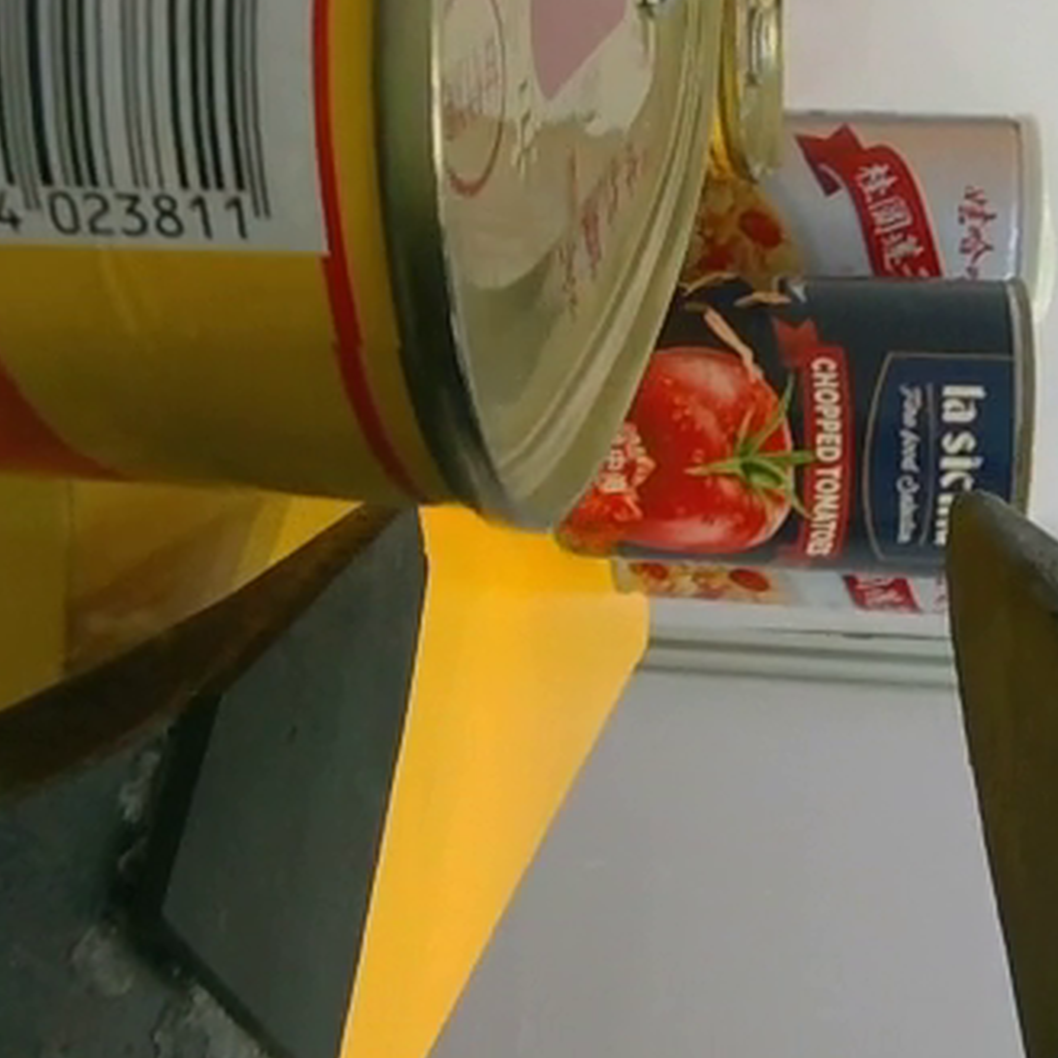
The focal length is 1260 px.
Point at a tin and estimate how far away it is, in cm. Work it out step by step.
Location: (815, 419)
Edges: (796, 566), (800, 280)
Size in the image = √((800 - 796)² + (566 - 280)²) = 286 px
Physical size ≈ 6.7 cm
Depth = focal length × physical size / size in the image = 1260 × 6.7 / 286 = 29.5 cm
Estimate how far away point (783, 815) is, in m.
0.914
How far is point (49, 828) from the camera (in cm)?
6.5
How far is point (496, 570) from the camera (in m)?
0.246
